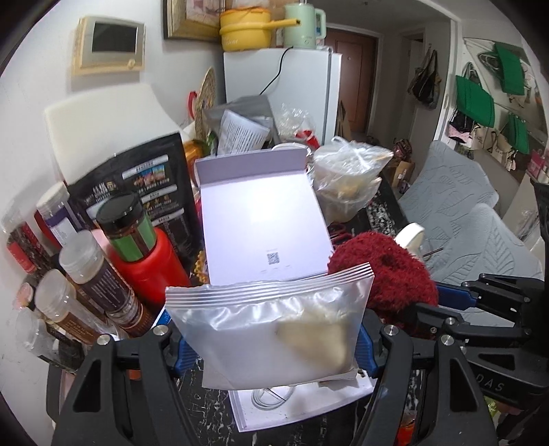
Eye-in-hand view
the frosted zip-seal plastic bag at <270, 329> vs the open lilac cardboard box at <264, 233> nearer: the frosted zip-seal plastic bag
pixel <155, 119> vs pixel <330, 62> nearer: pixel <155, 119>
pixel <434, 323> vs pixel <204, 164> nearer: pixel <434, 323>
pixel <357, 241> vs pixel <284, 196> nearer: pixel <357, 241>
